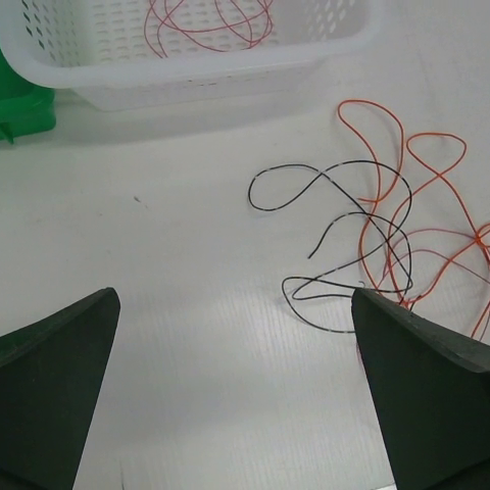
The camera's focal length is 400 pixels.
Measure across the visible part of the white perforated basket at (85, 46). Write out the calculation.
Real size ~ 21.1 cm
Edges: (5, 55), (329, 55)
Size in pixels = 329 - 5 = 324 px
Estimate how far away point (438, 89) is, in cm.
40.1
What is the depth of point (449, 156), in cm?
38.6
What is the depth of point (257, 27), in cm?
38.5
